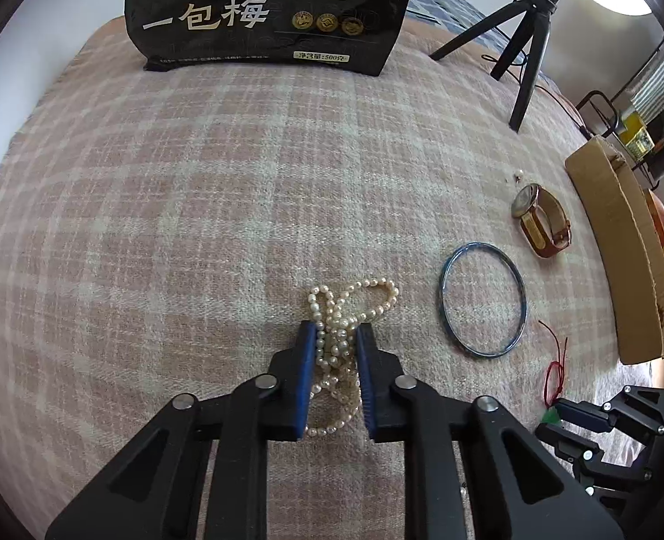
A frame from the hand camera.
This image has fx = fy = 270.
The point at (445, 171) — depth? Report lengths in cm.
About 16.7 centimeters from the camera.

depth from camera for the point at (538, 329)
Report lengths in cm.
Approximately 14.2 centimeters.

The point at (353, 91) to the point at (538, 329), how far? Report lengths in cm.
My estimate is 22.3 centimeters.

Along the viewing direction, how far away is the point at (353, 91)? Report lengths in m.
It's 0.179 meters away.

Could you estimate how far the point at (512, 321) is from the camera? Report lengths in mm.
140 millimeters.

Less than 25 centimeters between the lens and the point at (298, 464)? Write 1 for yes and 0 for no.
1

